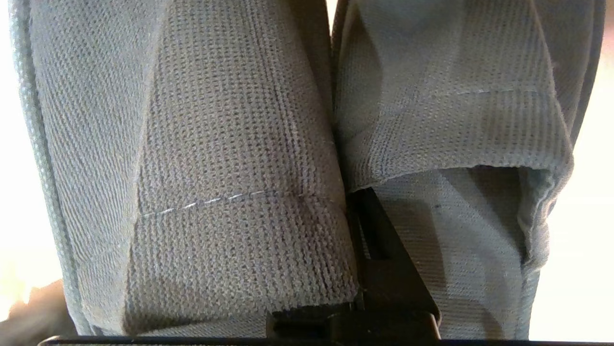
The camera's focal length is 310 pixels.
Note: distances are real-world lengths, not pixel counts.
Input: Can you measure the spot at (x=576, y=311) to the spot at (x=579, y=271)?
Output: 5.3 centimetres
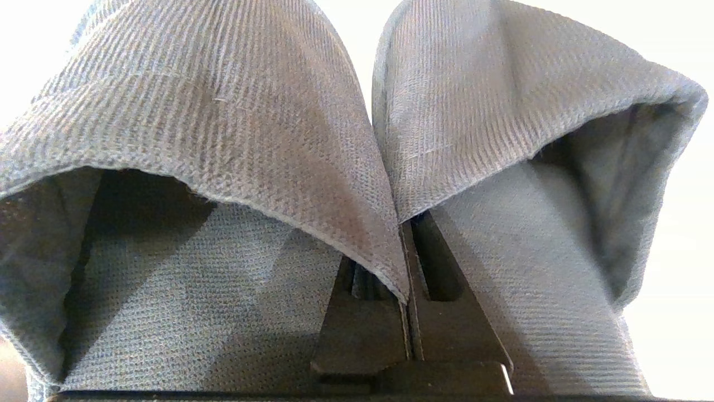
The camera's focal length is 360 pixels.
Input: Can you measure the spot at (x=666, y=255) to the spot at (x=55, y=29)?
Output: 81.6 centimetres
